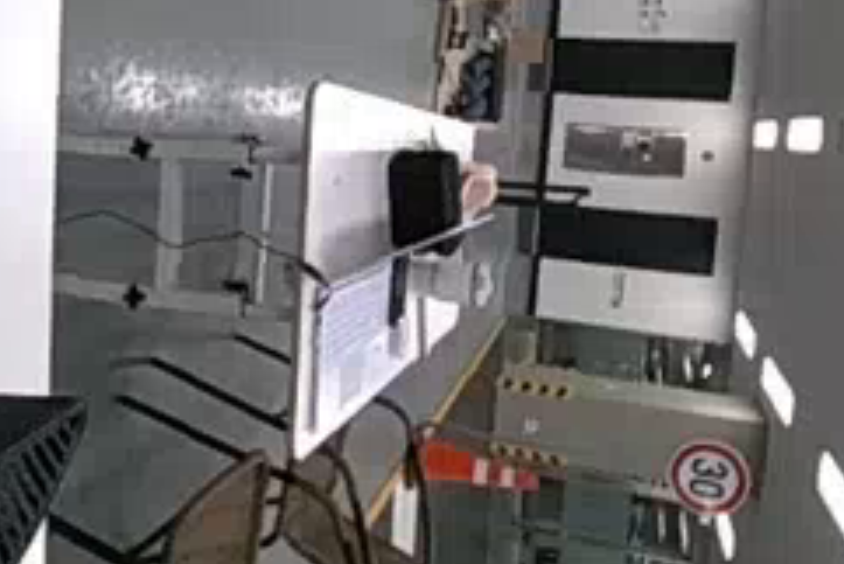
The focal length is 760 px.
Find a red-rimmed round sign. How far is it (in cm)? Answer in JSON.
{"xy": [709, 474], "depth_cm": 441.4}
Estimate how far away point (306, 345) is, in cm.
117.1
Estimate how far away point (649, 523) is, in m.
8.859
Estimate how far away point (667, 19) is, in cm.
912.3
